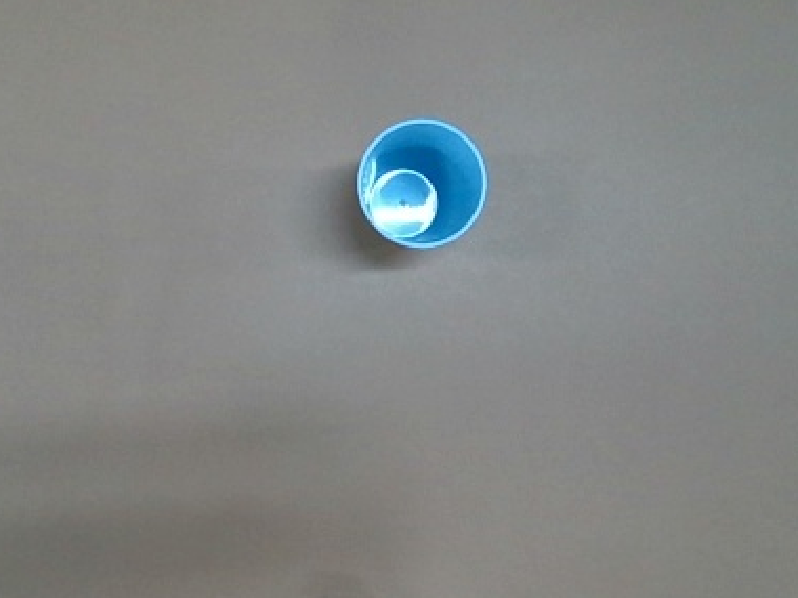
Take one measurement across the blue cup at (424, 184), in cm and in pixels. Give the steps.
Actual span ≈ 9.1 cm
Opposite edges: (358, 184), (486, 184)
Span in pixels = 486 - 358 = 128 px
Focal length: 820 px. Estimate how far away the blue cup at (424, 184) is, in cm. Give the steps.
Distance from the camera = focal length · actual span / span in pixels = 820 · 9.1 / 128 = 58.3 cm
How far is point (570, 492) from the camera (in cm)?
64.0
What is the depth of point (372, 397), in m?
0.636
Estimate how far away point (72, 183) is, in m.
0.625
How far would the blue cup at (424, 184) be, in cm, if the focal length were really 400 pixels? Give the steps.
Distance from the camera = focal length · actual span / span in pixels = 400 · 9.1 / 128 = 28.4 cm
